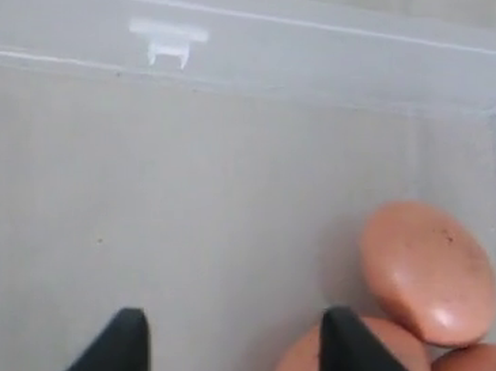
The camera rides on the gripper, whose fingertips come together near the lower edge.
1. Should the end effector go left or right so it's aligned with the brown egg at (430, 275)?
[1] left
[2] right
2
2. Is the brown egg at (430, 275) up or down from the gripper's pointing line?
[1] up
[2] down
2
